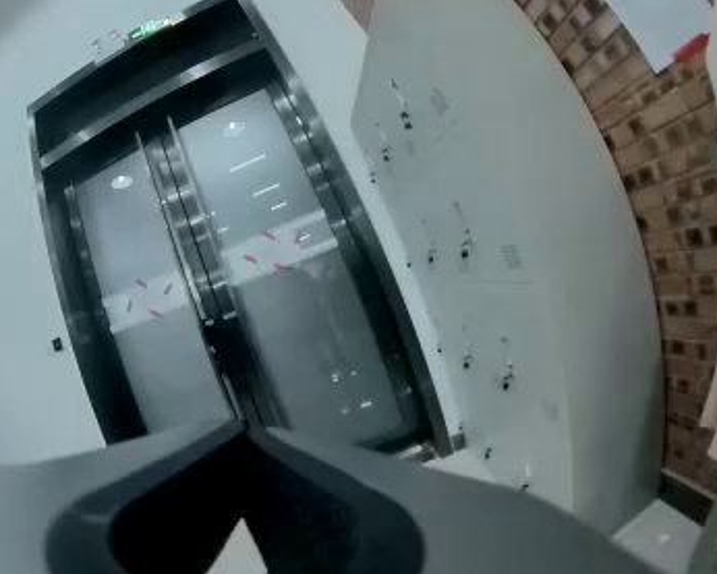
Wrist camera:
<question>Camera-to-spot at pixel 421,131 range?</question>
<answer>98 centimeters</answer>
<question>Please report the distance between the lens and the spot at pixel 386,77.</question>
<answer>99 centimeters</answer>
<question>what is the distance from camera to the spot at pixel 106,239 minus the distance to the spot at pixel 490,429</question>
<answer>22 centimeters</answer>
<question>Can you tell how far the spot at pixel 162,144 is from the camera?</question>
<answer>164 centimeters</answer>
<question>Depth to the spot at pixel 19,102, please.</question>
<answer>126 centimeters</answer>
